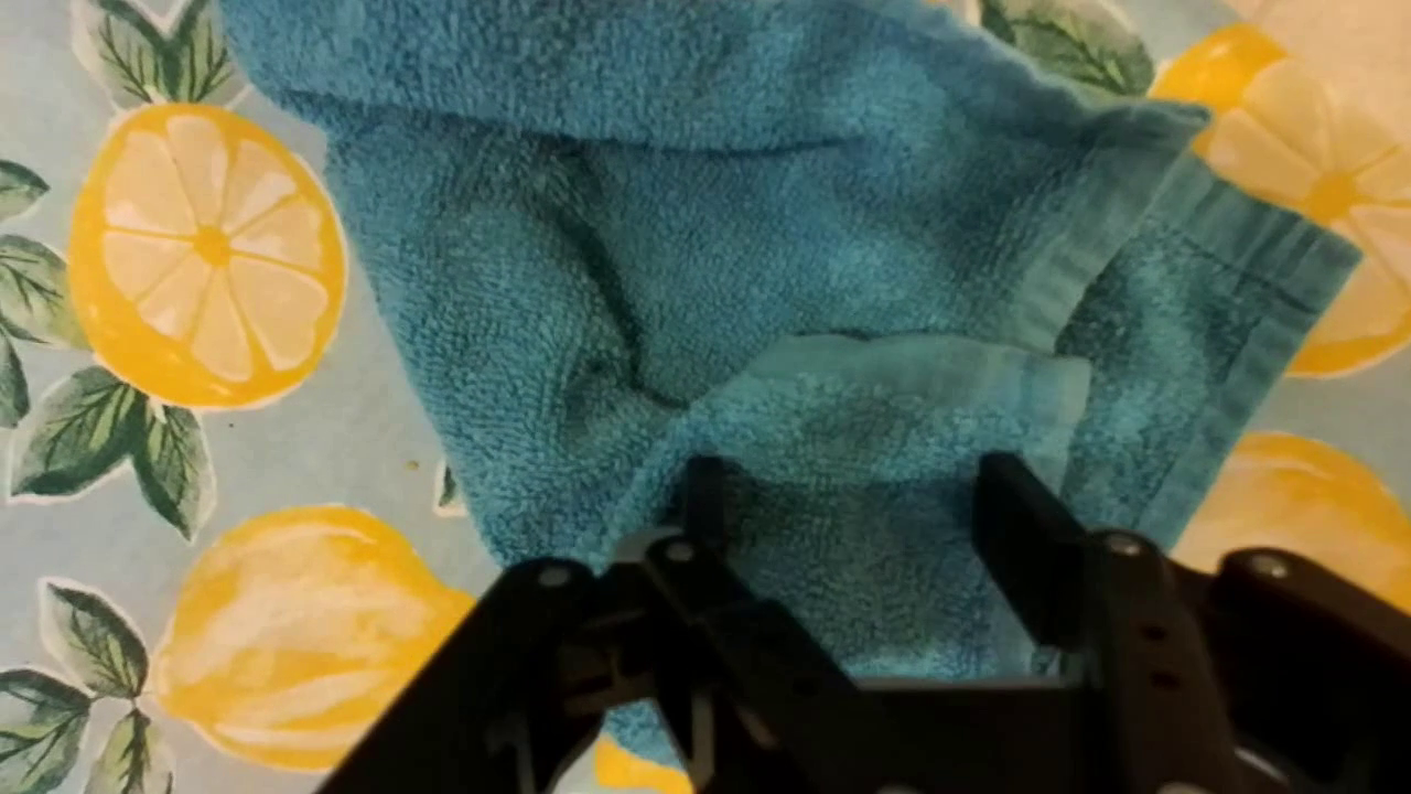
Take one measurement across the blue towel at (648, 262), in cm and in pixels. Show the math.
Actual size ≈ 20.7 cm
Edges: (326, 161), (1233, 446)
Size in the image = √((1233 − 326)² + (446 − 161)²) = 951 px
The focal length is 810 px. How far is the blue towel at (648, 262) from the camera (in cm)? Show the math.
Distance from the camera = focal length × actual size ÷ size in the image = 810 × 20.7 ÷ 951 = 17.6 cm
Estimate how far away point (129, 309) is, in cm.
21.0
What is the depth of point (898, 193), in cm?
17.4
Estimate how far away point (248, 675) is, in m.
0.208
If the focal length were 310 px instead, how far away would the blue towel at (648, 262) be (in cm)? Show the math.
Distance from the camera = focal length × actual size ÷ size in the image = 310 × 20.7 ÷ 951 = 6.7 cm
